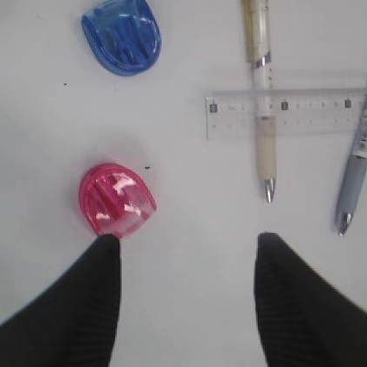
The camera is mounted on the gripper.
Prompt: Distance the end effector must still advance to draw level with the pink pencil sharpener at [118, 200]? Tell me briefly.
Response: Still 10.2 centimetres.

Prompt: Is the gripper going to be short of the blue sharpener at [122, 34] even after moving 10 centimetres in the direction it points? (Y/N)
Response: Y

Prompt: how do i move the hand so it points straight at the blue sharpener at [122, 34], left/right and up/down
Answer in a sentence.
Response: Translate 3.4 centimetres left and 5.0 centimetres up.

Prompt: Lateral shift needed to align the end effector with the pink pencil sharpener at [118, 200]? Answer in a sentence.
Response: That's 3.7 centimetres left.

